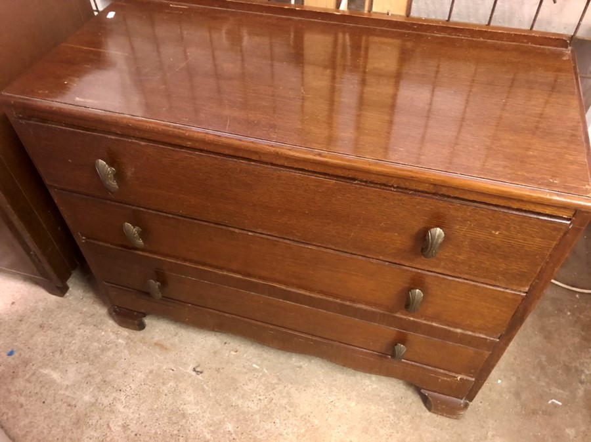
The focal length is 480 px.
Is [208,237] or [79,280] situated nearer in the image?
[208,237]

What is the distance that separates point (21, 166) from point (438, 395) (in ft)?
3.78

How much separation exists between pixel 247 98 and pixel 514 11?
2.35 ft

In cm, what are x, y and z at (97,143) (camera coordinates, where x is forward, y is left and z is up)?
(87, 36, 14)

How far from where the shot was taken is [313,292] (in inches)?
39.9

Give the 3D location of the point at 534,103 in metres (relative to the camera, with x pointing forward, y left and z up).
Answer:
(0.82, -0.41, 0.20)

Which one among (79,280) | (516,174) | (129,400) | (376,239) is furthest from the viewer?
(79,280)

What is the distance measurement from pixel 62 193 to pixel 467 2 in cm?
102

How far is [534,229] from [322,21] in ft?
2.01

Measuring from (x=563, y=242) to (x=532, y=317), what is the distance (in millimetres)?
765

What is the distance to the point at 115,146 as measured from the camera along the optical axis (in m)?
0.86

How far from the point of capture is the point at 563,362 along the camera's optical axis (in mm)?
1310

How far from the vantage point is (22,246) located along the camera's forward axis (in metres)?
1.30

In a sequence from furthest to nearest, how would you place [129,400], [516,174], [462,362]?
1. [129,400]
2. [462,362]
3. [516,174]

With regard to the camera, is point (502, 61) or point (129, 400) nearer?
point (502, 61)

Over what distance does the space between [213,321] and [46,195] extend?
0.56m

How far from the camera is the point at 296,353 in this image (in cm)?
127

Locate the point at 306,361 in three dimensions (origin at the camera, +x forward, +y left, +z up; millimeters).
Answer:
(1320, -32, -385)

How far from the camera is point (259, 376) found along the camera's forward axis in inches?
50.7

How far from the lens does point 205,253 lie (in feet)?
3.39

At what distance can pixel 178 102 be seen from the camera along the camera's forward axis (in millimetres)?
833

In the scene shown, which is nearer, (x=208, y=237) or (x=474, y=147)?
(x=474, y=147)

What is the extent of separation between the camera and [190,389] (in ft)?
4.15
